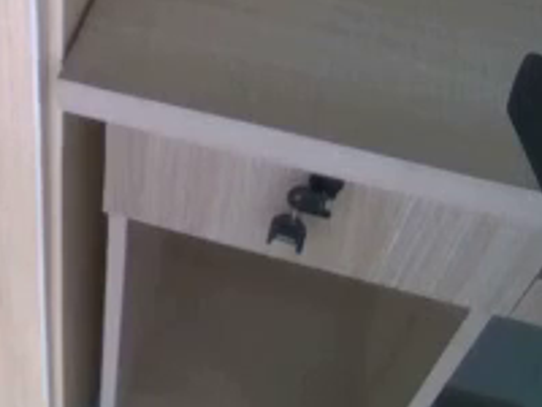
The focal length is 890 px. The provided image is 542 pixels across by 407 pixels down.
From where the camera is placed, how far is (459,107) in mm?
565

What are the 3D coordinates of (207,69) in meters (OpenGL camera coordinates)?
(-0.040, 0.081, -0.549)

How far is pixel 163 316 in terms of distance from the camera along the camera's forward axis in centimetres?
104.3

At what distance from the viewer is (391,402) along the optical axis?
0.867m

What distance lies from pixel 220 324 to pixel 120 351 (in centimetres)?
23.4

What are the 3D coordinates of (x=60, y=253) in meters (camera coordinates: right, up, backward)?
(-0.162, -0.041, -0.675)

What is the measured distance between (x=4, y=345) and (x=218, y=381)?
11.53 inches

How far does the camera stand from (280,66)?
0.559 m

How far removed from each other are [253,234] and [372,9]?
16.8cm

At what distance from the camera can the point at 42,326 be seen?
0.754 m

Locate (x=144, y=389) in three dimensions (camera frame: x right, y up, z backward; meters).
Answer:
(-0.142, -0.205, -0.991)

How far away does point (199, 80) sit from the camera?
54.1 centimetres

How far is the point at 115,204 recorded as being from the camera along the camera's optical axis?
2.046ft

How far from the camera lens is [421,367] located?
0.781 m

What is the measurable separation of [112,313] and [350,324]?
0.389 meters

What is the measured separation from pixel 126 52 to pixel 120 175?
0.297 feet

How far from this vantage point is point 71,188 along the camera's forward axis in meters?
0.627

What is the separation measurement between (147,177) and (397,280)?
182mm
